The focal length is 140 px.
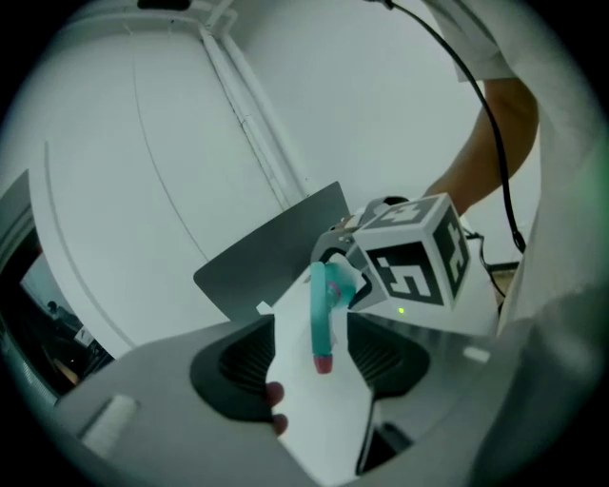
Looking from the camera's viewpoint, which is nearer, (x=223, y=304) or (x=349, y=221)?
(x=349, y=221)

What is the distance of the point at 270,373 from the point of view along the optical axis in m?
0.258

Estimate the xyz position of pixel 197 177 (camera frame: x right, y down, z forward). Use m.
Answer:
(-0.472, -0.285, 0.502)

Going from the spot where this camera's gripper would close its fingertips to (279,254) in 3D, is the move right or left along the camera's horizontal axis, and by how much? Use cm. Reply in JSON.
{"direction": "left", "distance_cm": 10.0}

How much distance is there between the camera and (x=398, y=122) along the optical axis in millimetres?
514

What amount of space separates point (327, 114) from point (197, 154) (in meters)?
0.702

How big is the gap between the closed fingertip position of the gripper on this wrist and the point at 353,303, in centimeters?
12.1

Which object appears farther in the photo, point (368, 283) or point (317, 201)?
point (317, 201)

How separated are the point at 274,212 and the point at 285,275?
1.440ft

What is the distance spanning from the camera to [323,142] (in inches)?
29.16

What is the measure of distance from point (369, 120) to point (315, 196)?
518 millimetres

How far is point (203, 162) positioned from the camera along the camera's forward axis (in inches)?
20.34

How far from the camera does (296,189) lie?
36.01 inches

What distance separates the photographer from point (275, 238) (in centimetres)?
46.9

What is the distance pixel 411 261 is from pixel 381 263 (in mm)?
28

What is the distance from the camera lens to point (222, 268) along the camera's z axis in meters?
0.344

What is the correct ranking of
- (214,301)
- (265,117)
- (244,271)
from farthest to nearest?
(265,117) > (244,271) > (214,301)

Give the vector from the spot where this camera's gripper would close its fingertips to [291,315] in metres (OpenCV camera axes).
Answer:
(-0.052, 0.163, 0.289)

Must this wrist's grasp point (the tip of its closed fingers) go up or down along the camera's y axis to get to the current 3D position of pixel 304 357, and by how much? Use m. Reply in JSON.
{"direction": "down", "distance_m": 0.204}

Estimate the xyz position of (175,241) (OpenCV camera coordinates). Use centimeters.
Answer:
(-49.8, -0.7, 43.5)

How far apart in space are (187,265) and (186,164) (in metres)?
0.431

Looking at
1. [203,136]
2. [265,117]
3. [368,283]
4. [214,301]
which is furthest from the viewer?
[265,117]

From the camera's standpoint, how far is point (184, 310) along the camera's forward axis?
1.402 ft

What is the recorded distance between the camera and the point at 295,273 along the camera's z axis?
53.2cm

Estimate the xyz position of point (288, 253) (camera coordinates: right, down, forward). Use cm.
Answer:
(-6.3, 3.8, 50.9)

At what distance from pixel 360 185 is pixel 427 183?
377 mm

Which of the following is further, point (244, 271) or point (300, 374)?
point (244, 271)
